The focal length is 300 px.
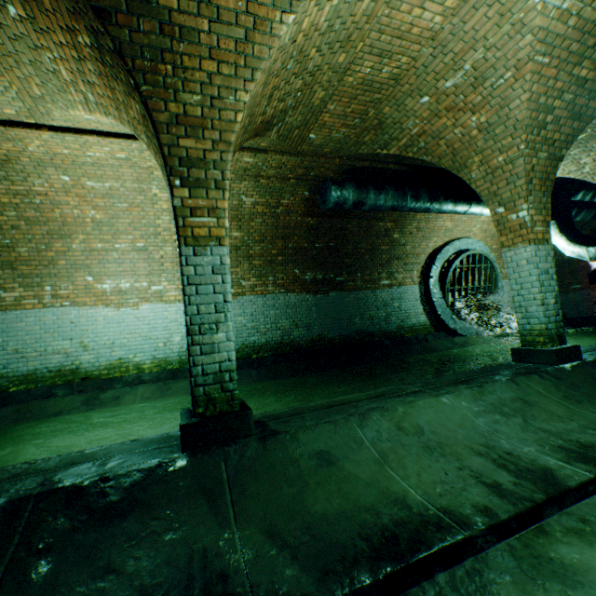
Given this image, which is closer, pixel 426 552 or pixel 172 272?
pixel 426 552

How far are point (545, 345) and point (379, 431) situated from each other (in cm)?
342

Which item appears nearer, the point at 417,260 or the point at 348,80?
the point at 348,80

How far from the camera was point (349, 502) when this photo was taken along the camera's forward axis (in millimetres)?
2092

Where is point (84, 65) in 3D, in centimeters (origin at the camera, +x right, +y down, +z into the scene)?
(-221, -241, 309)

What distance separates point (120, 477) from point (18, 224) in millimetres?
6424

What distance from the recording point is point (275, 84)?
11.5ft

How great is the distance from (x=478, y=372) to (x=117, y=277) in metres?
7.47

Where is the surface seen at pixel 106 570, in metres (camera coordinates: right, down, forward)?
(-1.07, 1.53, 1.67)

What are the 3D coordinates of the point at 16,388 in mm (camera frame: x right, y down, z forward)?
(-5786, 1865, 6121)

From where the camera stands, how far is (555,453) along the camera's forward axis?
252 centimetres

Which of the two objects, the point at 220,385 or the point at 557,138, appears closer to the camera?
the point at 220,385

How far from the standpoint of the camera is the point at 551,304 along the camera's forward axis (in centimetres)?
455

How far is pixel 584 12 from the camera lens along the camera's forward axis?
3.41 m

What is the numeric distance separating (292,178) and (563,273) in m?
12.6

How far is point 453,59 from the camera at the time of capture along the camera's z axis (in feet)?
13.0

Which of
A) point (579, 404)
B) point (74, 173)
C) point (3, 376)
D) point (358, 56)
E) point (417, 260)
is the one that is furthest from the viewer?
point (417, 260)

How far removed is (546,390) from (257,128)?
5.03 metres

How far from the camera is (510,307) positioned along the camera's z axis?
37.7 feet

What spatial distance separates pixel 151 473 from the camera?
226 cm

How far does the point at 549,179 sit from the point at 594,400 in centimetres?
332

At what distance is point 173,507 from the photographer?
204 centimetres

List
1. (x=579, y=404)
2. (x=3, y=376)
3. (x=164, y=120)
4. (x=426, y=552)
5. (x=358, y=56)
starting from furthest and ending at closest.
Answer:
(x=3, y=376)
(x=358, y=56)
(x=579, y=404)
(x=164, y=120)
(x=426, y=552)
